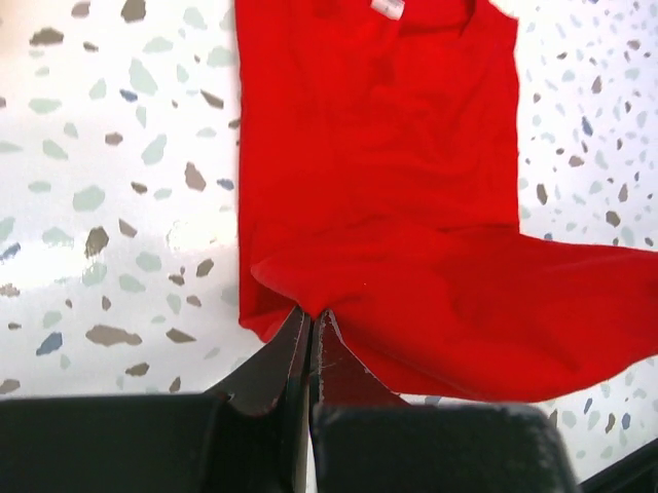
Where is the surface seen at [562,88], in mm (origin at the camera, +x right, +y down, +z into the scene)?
(233, -165, 406)

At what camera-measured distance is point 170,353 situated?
0.843 feet

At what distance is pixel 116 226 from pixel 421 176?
0.731 feet

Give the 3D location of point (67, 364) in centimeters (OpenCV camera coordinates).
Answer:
(-16.0, 6.8, 23.7)

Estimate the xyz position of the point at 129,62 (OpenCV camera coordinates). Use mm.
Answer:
(-139, -126, 266)

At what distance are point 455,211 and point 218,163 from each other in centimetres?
18.8

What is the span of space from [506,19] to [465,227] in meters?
0.215

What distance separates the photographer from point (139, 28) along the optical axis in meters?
0.270

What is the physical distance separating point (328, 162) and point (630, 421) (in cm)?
39.0

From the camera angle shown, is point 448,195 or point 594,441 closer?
point 448,195

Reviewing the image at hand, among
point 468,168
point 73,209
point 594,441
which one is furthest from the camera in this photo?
point 594,441

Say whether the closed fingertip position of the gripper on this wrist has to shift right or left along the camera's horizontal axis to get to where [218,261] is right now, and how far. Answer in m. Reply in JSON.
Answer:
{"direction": "left", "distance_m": 0.072}

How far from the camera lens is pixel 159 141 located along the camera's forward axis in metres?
0.268

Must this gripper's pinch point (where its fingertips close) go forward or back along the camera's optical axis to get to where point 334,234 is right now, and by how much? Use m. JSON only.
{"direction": "forward", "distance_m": 0.135}

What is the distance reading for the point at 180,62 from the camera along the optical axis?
0.910 ft

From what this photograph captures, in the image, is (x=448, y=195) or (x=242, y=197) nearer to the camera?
(x=242, y=197)

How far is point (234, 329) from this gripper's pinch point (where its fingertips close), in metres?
0.141

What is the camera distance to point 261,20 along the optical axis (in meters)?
0.293

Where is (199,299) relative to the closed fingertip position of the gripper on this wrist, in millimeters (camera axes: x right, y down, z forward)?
(-82, 9, 118)

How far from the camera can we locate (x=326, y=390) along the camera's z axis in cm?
7.6

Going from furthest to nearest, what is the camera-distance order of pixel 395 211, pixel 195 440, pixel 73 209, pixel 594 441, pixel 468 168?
pixel 594 441 → pixel 468 168 → pixel 395 211 → pixel 73 209 → pixel 195 440

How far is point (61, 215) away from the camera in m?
0.244

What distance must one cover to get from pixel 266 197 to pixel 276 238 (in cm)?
3.0

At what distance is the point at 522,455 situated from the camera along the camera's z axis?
31 mm

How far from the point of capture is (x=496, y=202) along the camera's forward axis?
0.346m

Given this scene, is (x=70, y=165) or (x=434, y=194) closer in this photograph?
(x=70, y=165)

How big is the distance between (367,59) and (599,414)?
389mm
